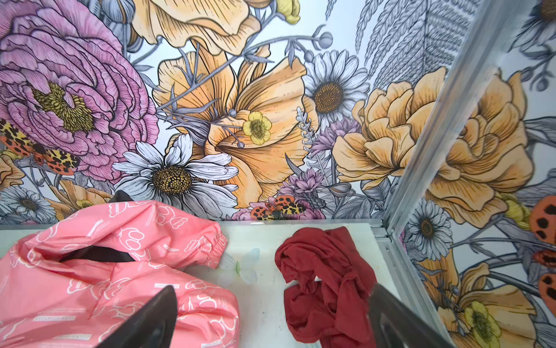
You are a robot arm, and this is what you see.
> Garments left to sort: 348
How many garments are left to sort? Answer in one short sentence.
There are 348 garments left to sort.
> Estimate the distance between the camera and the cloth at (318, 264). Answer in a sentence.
In this image, the depth of the cloth at (318, 264) is roughly 329 mm.
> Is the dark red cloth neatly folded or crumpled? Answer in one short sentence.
The dark red cloth is crumpled.
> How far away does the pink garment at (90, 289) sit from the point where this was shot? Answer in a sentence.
Looking through the camera, the pink garment at (90, 289) is about 298 mm away.
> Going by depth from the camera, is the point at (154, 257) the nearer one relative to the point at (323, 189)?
Yes
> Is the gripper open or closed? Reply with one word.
Open
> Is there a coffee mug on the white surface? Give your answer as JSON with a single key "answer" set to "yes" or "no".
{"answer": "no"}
